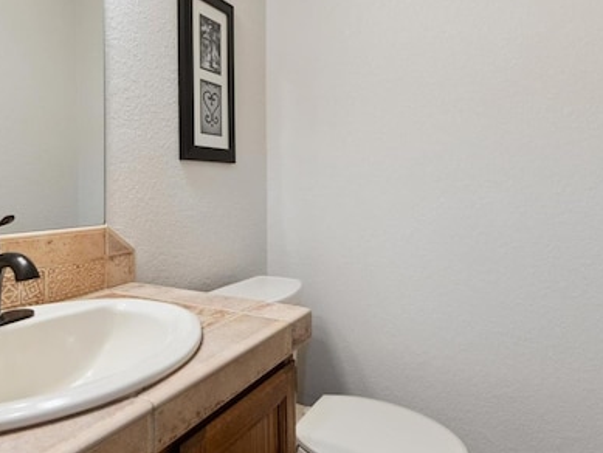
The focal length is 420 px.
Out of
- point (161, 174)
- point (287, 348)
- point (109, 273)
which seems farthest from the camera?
point (161, 174)

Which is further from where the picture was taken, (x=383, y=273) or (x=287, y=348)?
(x=383, y=273)

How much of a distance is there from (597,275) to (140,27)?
156cm

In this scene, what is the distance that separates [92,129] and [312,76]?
988mm

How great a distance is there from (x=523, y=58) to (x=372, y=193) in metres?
0.65

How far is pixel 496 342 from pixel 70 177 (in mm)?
1437

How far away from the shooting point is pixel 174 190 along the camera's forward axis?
50.2 inches

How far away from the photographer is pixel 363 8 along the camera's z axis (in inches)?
63.3

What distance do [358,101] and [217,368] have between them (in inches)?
51.3

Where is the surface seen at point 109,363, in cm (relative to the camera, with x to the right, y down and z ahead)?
(-37, 26, 77)

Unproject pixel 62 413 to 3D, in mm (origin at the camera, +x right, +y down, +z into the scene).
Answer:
(-256, 198, 430)

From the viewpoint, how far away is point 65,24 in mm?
935

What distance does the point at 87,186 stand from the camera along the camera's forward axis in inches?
40.0

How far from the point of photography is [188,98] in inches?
50.5

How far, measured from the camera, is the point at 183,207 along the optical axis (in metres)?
1.32

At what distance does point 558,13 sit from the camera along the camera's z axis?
55.2 inches

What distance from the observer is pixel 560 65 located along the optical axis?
1.41 m

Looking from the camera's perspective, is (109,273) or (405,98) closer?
(109,273)

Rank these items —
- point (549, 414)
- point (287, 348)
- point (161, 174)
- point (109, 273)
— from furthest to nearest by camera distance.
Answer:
point (549, 414)
point (161, 174)
point (109, 273)
point (287, 348)

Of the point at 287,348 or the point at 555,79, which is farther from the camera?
the point at 555,79

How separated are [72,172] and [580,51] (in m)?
1.55

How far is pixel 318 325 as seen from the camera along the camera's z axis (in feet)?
5.87

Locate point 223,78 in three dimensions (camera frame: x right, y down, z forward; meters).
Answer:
(-0.29, -0.55, 1.47)
